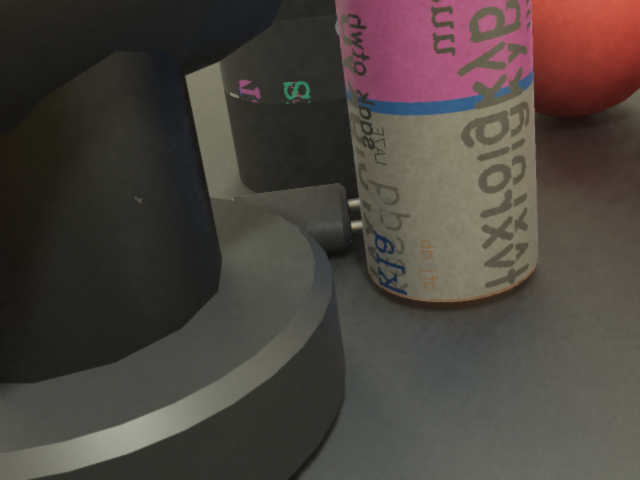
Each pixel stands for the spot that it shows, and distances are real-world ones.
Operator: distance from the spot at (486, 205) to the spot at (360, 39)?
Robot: 5.7 centimeters.
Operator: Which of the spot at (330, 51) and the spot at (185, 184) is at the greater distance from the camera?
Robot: The spot at (330, 51).
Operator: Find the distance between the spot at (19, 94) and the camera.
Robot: 15.9 centimeters.
